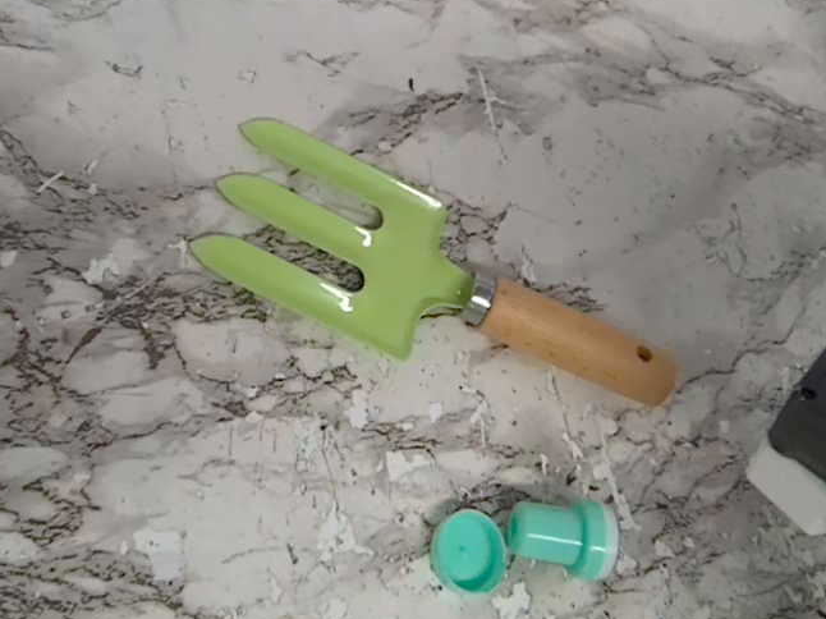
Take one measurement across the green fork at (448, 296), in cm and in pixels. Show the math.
Actual size ≈ 18.8 cm
Opposite edges: (219, 182), (659, 402)
Apparent size = √((659 − 219)² + (402 − 182)²) = 492 px
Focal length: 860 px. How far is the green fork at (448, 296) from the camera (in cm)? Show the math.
Distance = focal length × actual size ÷ apparent size = 860 × 18.8 ÷ 492 = 32.9 cm
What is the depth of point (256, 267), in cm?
31.1
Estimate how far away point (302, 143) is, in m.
0.337
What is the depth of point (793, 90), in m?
0.483
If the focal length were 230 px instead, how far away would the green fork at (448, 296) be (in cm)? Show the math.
Distance = focal length × actual size ÷ apparent size = 230 × 18.8 ÷ 492 = 8.8 cm
